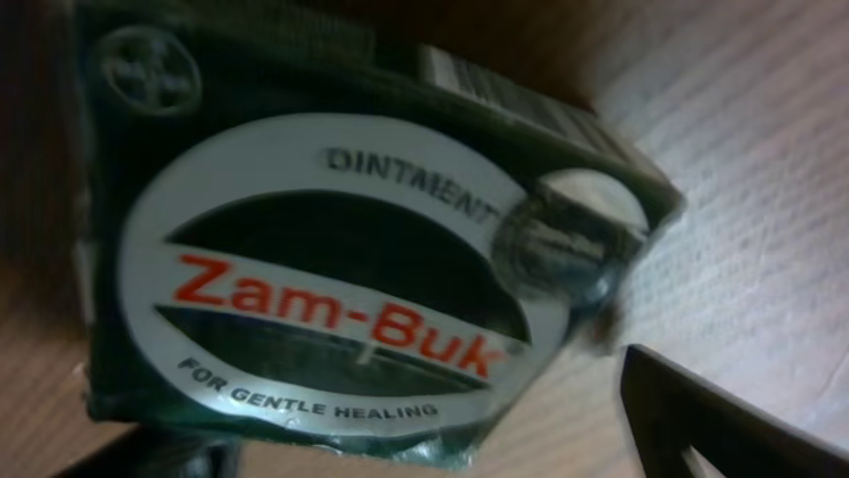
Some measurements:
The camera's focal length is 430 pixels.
<question>Shift the hand to face the teal packet: how much over and up or down?
[A] left 0.6 centimetres and up 5.2 centimetres
[B] left 0.6 centimetres and down 5.2 centimetres</question>
<answer>A</answer>
<question>Find the distance between the teal packet and the camera.
[A] 22.4 centimetres
[B] 5.1 centimetres
[C] 10.7 centimetres</question>
<answer>B</answer>
